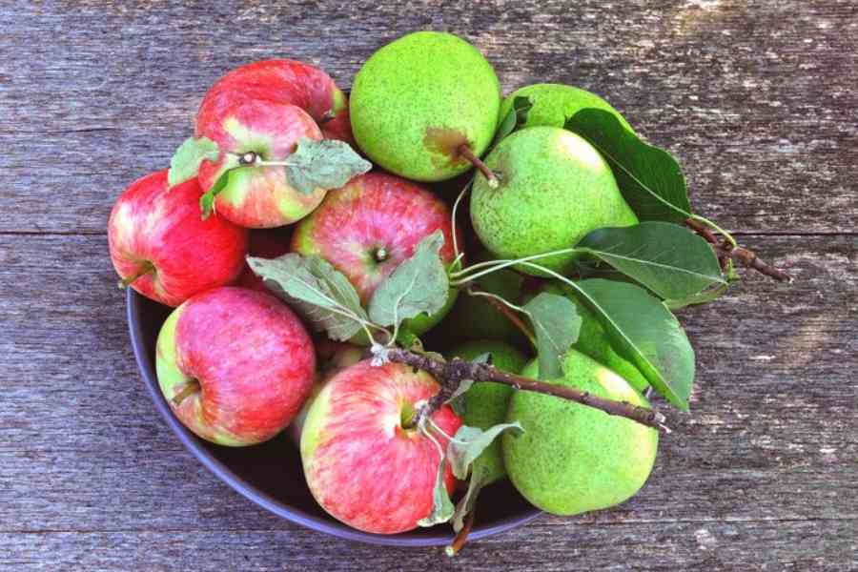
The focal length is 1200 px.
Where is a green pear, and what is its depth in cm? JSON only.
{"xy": [545, 197], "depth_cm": 55.1}
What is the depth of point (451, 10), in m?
0.709
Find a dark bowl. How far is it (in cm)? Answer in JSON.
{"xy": [284, 465], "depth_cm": 61.0}
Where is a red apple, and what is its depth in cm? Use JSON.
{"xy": [374, 447], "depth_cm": 53.1}
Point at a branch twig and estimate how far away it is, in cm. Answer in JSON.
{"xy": [516, 381], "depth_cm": 50.3}
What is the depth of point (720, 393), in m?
0.698
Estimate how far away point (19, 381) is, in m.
0.672
